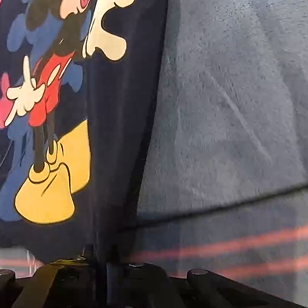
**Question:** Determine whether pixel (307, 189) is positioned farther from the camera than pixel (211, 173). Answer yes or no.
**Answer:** No.

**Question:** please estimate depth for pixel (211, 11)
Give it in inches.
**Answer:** 7.0

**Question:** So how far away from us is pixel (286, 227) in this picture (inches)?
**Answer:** 5.8

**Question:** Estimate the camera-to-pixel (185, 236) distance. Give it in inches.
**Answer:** 7.3

